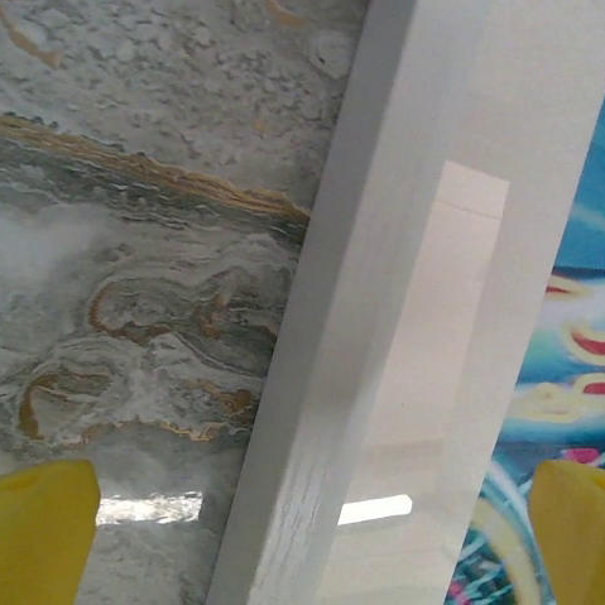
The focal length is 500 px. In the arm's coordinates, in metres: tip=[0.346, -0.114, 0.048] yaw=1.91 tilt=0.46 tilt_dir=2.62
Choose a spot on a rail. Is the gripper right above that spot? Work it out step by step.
Rail: at (334, 378)
Spot straight below the gripper: (285, 450)
Offset right in the image ≈ 0.011 m
Offset up in the image ≈ 0.016 m
Image right, in the arm's axes = (cos(yaw), sin(yaw)) = (cos(1.91), sin(1.91)) = (-0.333, 0.943)
Image up, in the arm's axes = (-sin(yaw), cos(yaw)) = (-0.943, -0.333)
Move = offset right * image right + offset up * image up = 0.011 * (-0.333, 0.943) + 0.016 * (-0.943, -0.333) = (-0.019, 0.005) m
New position = tip + move = (0.346, -0.114) + (-0.019, 0.005) = (0.327, -0.109) m
Distance to move = sqrt((-0.019)^2 + 0.005^2) = 0.01965 m
Lined up (within 0.02 m)? 0.01965 < 0.02, so yes
